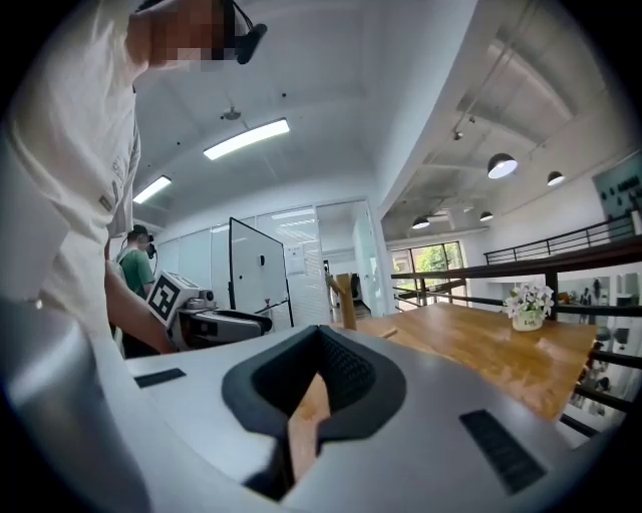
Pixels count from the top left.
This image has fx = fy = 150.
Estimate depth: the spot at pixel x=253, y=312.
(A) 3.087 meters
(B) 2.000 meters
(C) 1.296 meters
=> (C)
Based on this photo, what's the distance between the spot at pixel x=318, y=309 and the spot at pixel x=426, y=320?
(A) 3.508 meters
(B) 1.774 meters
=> (B)
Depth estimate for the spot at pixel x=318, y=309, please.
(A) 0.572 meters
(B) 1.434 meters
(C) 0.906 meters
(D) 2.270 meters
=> (D)
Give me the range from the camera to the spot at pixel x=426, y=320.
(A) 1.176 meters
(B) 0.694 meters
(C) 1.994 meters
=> (B)
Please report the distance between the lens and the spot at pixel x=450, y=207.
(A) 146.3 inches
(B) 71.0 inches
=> (A)
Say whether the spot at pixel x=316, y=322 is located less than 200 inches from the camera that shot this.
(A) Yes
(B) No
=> (A)
